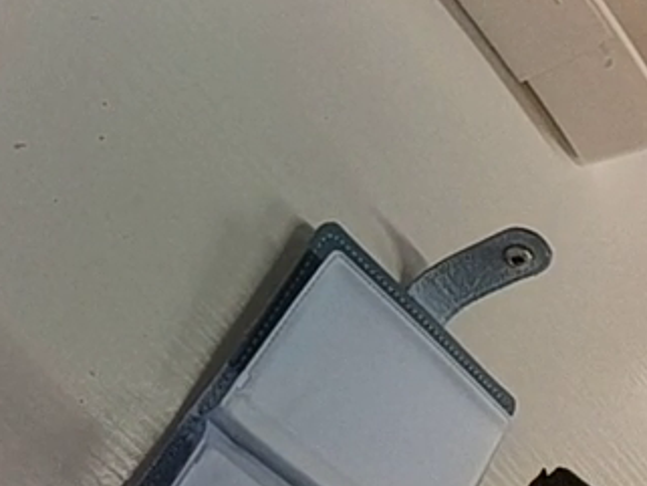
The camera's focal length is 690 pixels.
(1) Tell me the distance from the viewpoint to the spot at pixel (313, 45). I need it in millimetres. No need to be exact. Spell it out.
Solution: Two hundred forty-nine millimetres.
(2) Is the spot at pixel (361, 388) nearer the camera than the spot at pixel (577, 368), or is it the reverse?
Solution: The spot at pixel (361, 388).
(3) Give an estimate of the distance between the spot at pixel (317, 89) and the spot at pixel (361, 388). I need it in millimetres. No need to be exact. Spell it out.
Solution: One hundred six millimetres.
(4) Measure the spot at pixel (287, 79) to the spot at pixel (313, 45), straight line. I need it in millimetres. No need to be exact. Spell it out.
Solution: Twenty-two millimetres.
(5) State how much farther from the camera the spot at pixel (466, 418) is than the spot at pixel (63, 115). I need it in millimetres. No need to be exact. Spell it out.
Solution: Forty-six millimetres.
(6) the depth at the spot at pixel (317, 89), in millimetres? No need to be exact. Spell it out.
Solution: Two hundred forty-four millimetres.
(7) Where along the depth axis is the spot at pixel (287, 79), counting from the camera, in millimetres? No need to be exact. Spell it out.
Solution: Two hundred thirty-seven millimetres.
